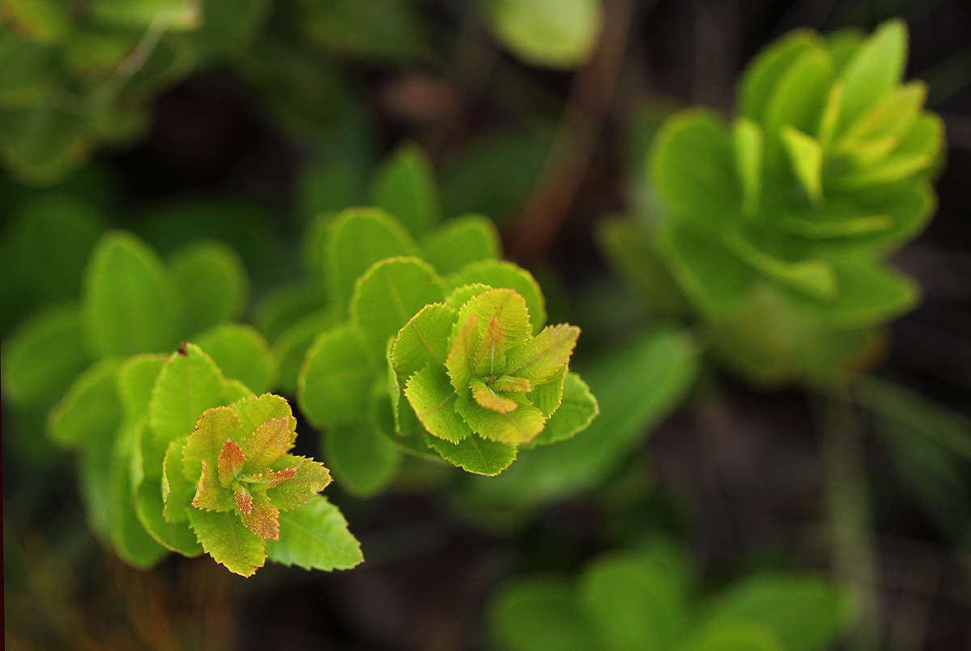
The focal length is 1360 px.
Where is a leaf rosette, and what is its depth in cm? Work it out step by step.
Pixel: (801, 201)
Endpoints: (746, 373), (856, 32)
Size in pixels = sqrt((856 - 746)^2 + (373 - 32)^2) = 358 px
Real size: about 5.9 cm
Depth = focal length * real size / size in pixels = 1360 * 5.9 / 358 = 22.4 cm
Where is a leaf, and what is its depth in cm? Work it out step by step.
Pixel: (608, 428)
Endpoints: (500, 506), (690, 341)
Size in pixels = sqrt((690 - 500)^2 + (506 - 341)^2) = 252 px
Real size: about 4.6 cm
Depth = focal length * real size / size in pixels = 1360 * 4.6 / 252 = 24.8 cm
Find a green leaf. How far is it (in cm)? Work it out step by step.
Pixel: (129, 299)
Endpoints: (116, 232), (140, 351)
Size in pixels = sqrt((140 - 116)^2 + (351 - 232)^2) = 121 px
Real size: about 1.9 cm
Depth = focal length * real size / size in pixels = 1360 * 1.9 / 121 = 21.4 cm
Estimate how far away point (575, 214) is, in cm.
32.2
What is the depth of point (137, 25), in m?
0.234
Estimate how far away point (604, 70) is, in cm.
32.2
